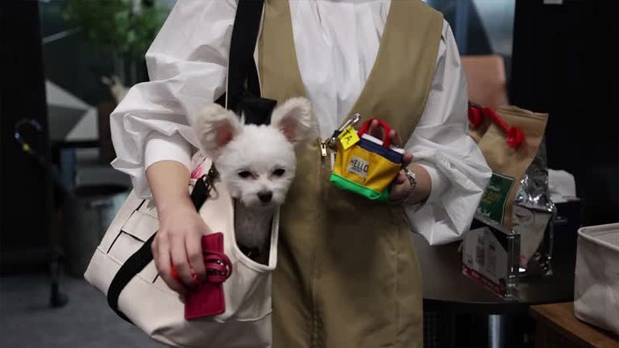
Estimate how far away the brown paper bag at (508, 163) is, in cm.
149.4
